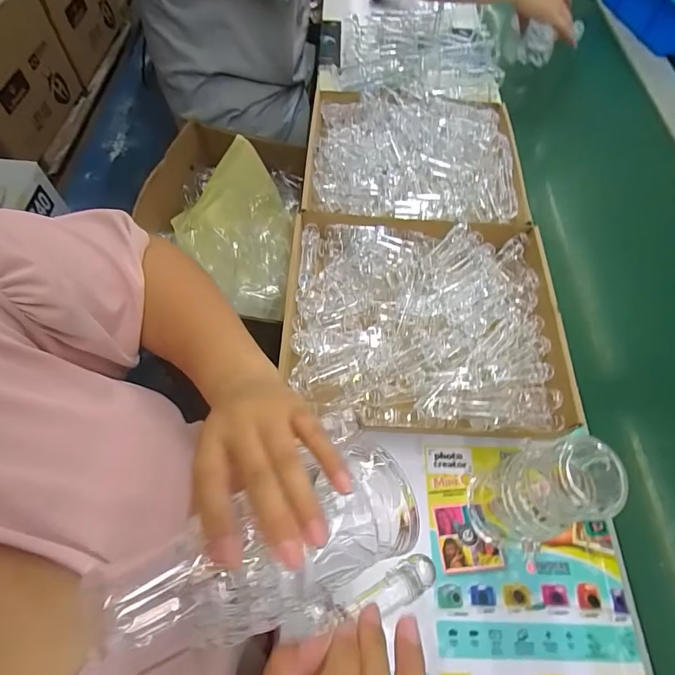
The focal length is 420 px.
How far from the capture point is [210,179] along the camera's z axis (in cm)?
86.7

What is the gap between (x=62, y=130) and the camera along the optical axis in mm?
1667

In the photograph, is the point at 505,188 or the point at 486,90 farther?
the point at 486,90

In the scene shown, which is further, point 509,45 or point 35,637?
point 509,45

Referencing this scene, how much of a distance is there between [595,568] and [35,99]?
212.4cm

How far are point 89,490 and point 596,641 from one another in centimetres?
44.3

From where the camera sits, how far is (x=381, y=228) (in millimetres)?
556

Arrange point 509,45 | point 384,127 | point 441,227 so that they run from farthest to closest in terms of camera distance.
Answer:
point 509,45
point 384,127
point 441,227

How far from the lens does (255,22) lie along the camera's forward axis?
757 mm

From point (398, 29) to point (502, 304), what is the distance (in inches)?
22.09

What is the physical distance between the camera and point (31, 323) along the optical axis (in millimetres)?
252

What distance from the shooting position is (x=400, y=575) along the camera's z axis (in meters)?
0.268

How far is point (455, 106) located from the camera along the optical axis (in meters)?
0.650

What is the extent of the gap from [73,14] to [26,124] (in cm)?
51.2

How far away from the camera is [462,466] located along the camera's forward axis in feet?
1.503

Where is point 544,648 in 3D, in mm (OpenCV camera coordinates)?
(187, 280, 381)

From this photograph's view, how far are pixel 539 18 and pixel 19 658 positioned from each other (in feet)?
3.247

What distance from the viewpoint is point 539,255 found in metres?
0.542

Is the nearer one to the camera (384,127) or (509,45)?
(384,127)

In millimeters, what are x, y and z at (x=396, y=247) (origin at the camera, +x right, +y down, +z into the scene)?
(73, -111, 518)

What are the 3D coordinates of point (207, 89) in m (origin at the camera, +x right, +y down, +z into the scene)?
(-0.271, -0.518, 0.884)

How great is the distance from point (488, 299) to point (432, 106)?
33.4 centimetres

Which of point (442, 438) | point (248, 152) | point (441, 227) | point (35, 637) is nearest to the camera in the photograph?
point (35, 637)
